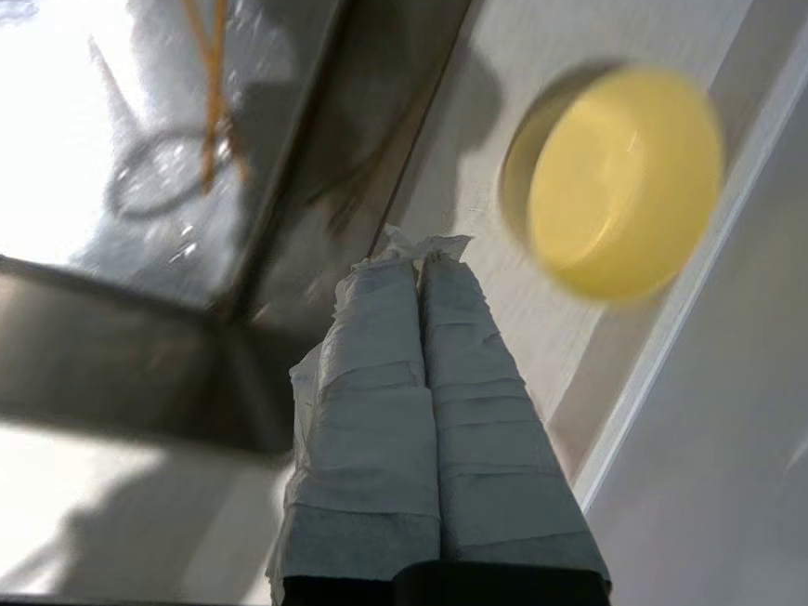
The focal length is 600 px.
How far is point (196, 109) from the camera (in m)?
0.475
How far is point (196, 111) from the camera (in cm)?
47.5
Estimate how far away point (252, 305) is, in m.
0.511
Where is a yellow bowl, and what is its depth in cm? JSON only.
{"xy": [622, 183], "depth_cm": 34.7}
